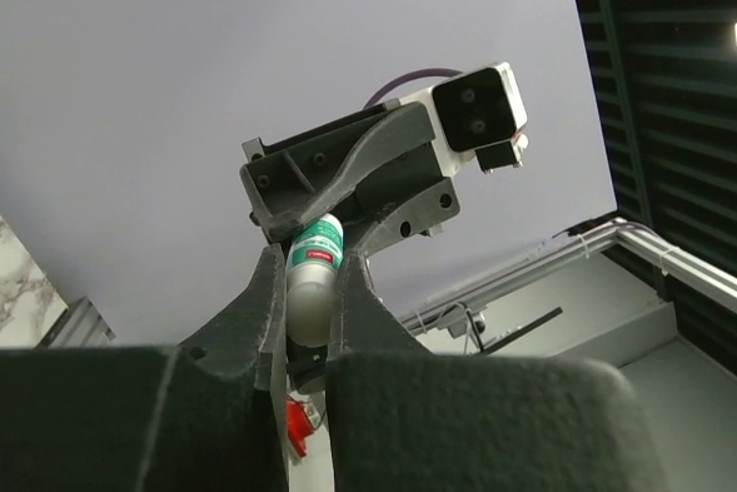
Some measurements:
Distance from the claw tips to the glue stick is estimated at 0.2 inches.
